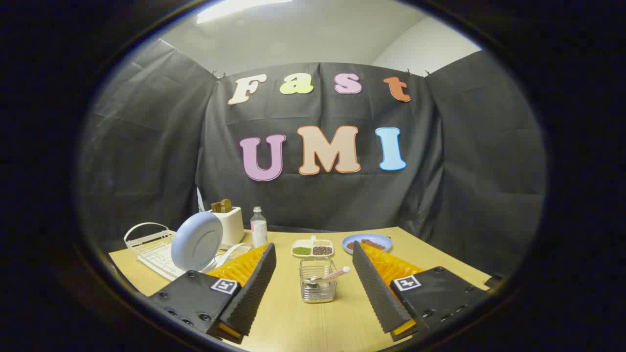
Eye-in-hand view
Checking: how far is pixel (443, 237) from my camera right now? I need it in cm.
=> Roughly 74.0 cm.
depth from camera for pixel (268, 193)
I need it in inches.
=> That's 37.1 in.
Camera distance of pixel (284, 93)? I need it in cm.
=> Approximately 92.3 cm.
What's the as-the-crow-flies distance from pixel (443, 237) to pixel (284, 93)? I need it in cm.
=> 153.8 cm or so.
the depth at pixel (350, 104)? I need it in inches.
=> Maybe 35.5 in.
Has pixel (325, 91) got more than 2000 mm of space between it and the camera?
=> No.
